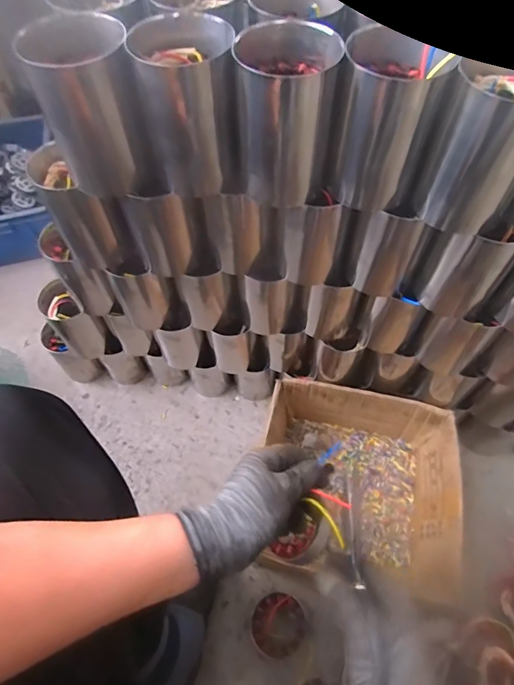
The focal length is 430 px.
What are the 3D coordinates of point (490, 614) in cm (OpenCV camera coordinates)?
(34.6, 40.3, 64.0)

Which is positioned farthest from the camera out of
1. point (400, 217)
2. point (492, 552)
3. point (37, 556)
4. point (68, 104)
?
point (492, 552)

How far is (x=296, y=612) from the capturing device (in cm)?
67.2

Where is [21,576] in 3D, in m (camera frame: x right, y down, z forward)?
(-0.154, 0.154, 0.282)

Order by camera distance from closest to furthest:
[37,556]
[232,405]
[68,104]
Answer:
[37,556]
[68,104]
[232,405]

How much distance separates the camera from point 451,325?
56.4cm

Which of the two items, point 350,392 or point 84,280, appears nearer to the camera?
point 84,280

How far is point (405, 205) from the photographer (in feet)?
1.46

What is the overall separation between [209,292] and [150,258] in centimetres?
9.5

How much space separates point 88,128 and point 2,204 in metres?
0.81

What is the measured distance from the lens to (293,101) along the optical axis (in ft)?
1.22

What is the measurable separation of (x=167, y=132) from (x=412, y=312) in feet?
1.23

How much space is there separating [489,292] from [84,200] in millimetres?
477

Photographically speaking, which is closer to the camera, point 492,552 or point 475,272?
point 475,272

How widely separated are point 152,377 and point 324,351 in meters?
0.39

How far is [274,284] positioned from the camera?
588 mm

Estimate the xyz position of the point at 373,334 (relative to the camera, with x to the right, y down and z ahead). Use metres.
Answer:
(0.176, -0.012, 0.651)

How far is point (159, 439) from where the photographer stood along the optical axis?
2.762 ft

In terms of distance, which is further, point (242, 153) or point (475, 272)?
point (475, 272)

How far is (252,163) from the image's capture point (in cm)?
42.6

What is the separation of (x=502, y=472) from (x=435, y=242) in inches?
21.40

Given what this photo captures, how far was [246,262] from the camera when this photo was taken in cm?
56.8

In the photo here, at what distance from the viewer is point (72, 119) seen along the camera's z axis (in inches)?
15.93
